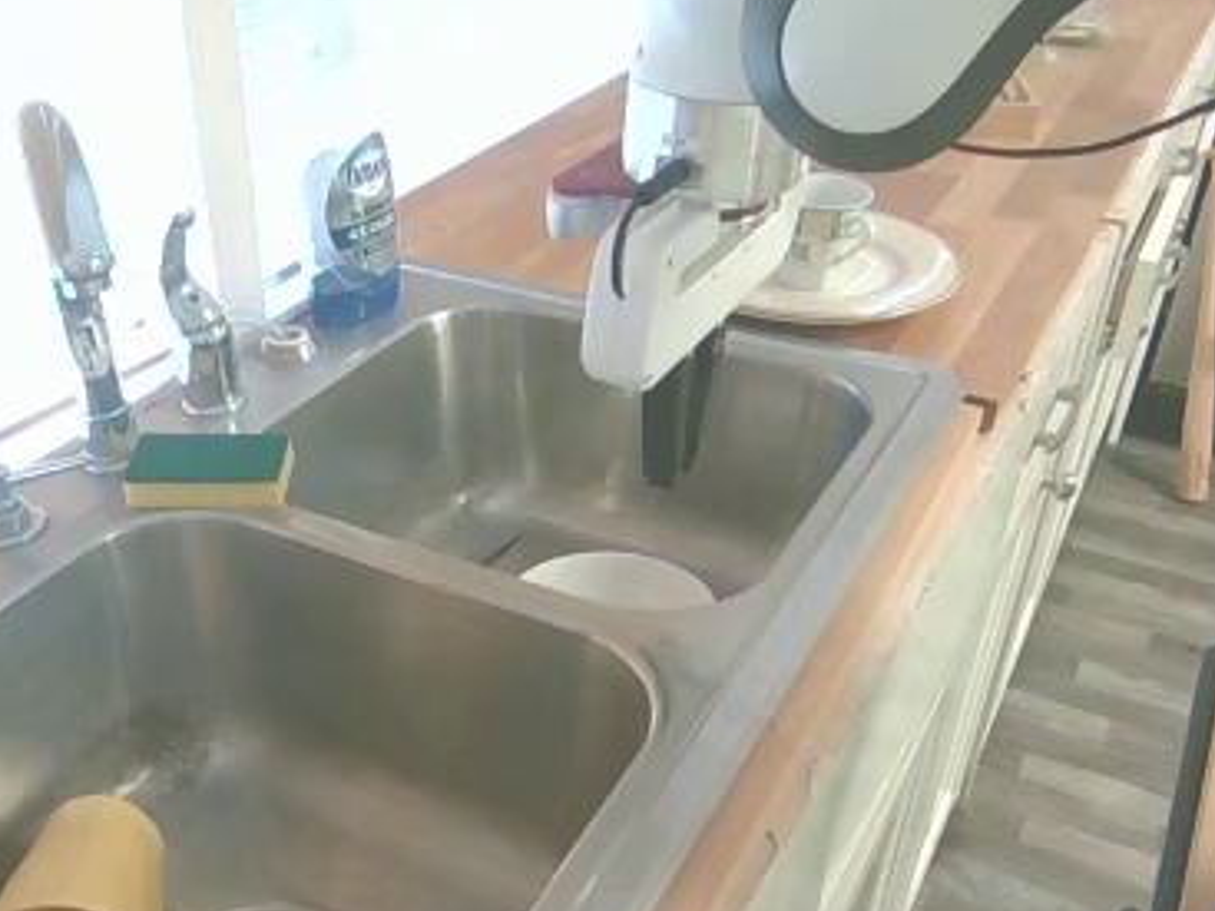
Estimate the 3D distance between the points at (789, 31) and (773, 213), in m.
0.233
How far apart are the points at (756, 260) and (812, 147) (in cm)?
19.3
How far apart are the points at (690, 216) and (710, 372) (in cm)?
13.3
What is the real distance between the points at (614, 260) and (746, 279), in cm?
14.3
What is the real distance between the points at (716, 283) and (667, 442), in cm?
9.4
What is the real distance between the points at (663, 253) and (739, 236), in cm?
10.9
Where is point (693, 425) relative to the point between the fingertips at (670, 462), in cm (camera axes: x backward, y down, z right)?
0.4, -2.1, 1.3
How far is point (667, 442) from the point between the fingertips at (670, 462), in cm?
3.8
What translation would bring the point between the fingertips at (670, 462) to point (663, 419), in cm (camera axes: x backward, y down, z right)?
4.5, -2.1, -1.1
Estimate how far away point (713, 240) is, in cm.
65.3
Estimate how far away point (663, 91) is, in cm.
60.9
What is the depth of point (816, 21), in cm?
48.2
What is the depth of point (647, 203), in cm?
59.2
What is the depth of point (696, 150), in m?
0.613
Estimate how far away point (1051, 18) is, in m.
0.462
